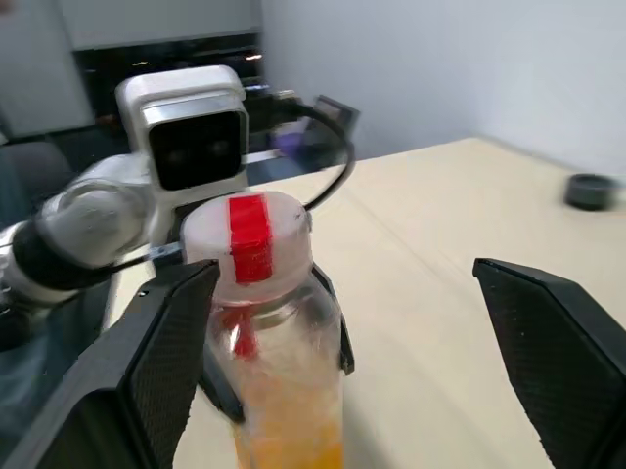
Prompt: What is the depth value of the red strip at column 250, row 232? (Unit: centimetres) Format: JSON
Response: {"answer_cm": 11.9}

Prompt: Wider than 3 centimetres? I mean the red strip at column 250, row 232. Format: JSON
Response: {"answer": false}

